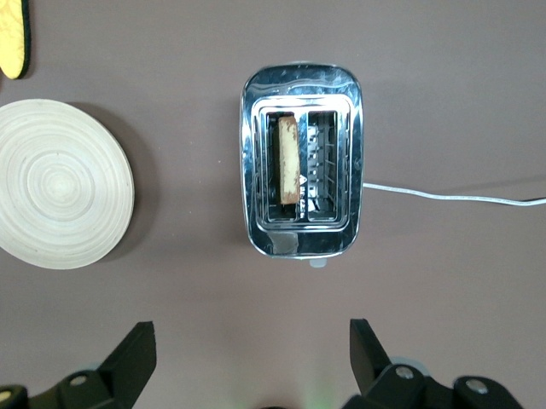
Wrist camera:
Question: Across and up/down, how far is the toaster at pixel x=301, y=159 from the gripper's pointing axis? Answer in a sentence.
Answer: The gripper should go 4.7 cm to the right and 8.8 cm up.

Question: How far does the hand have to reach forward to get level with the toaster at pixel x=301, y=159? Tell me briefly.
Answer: 26.2 cm ahead.

